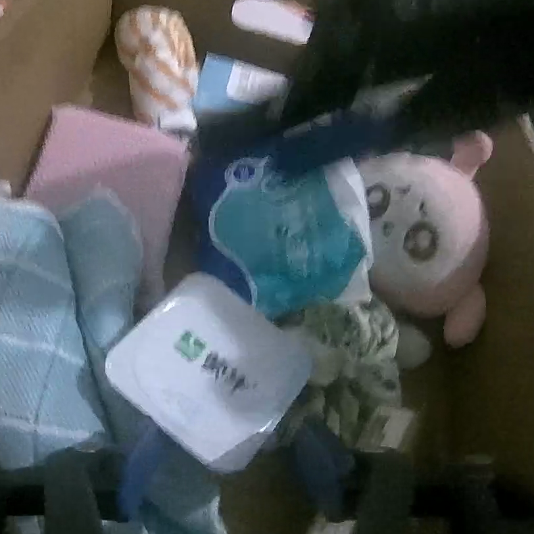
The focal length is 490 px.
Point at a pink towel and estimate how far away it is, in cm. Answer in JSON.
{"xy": [105, 173], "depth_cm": 24.5}
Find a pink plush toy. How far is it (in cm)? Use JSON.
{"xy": [427, 232], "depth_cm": 23.3}
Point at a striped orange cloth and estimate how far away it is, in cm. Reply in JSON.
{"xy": [158, 54], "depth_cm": 28.6}
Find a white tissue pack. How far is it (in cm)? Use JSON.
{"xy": [207, 370], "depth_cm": 17.9}
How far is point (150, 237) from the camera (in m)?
0.237
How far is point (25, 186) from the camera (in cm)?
24.4
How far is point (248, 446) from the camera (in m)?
0.172
